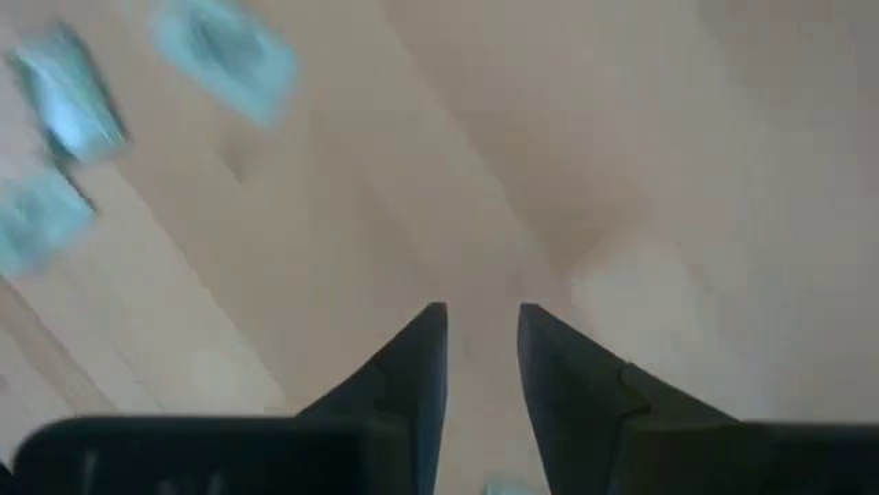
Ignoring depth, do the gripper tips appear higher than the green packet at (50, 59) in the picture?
No.
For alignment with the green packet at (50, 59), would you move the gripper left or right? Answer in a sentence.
I'm going with left.
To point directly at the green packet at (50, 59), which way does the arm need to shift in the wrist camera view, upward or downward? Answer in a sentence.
It has to go up to point at the green packet at (50, 59).
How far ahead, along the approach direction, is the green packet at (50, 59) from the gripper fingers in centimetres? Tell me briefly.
Something like 11.6cm.
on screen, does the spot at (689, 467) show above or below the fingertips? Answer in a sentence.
In the shot, the spot at (689, 467) is below the fingertips.
